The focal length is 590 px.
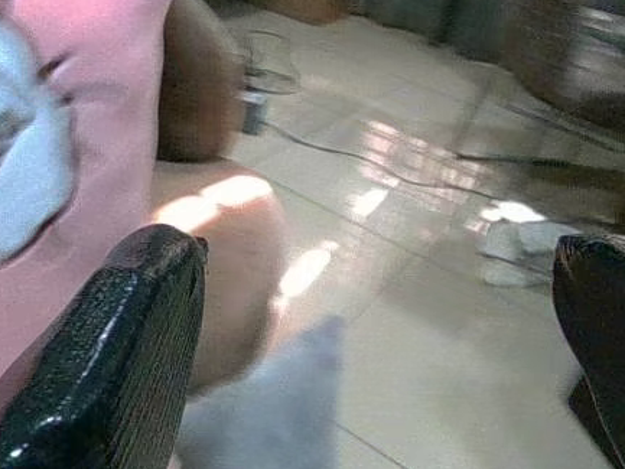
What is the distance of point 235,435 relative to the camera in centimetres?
54.7

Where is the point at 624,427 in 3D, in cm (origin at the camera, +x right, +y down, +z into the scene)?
(4.4, 2.8, 8.3)

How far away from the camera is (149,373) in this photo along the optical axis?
0.238 ft

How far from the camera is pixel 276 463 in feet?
1.856

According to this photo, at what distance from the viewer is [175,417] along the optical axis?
0.283 feet

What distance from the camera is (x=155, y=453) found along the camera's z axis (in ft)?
0.250

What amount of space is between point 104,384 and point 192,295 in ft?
0.105

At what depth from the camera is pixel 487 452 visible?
3.188 ft

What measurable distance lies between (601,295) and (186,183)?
30.70 inches

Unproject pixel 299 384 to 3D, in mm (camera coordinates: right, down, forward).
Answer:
(-13, 151, 601)

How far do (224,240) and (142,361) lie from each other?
67.7 cm

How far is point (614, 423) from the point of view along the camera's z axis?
3.40 inches

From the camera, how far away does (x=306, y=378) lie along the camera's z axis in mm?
607

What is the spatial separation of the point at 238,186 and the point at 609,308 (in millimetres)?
789

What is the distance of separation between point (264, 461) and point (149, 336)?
1.724ft

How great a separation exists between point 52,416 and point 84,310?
14 mm

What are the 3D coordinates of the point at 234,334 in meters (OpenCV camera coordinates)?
(-0.086, 0.111, 0.666)

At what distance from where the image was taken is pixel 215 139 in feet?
2.946
